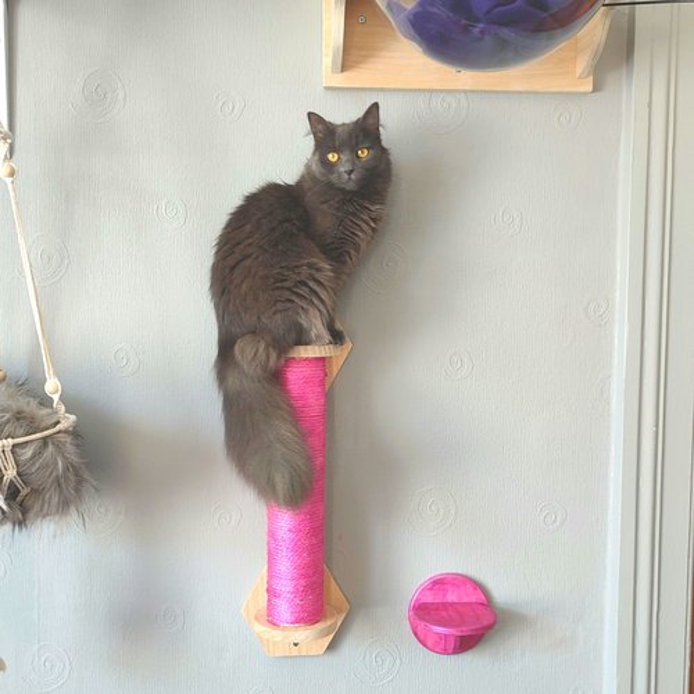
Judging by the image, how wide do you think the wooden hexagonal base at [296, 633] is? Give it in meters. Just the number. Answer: 0.15
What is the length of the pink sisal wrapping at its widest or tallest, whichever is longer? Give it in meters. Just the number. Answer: 0.39
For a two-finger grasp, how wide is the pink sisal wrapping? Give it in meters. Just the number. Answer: 0.08
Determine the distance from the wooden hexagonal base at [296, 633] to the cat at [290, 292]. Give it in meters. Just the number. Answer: 0.50
